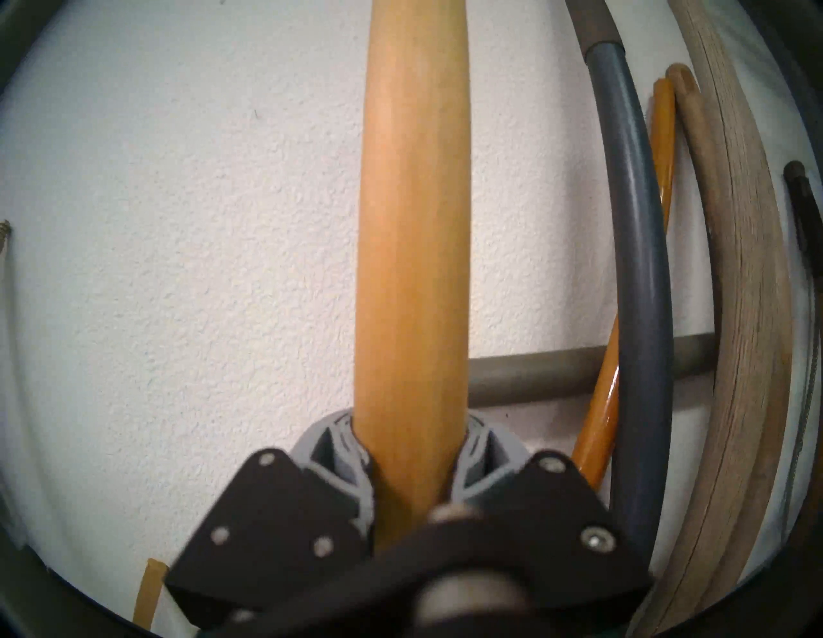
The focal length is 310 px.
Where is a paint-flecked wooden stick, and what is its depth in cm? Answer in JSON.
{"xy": [415, 180], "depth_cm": 7.7}
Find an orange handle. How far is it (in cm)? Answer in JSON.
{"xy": [595, 439], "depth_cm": 17.5}
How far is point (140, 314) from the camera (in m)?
0.225
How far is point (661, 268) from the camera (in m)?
0.159
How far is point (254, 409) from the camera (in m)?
0.231
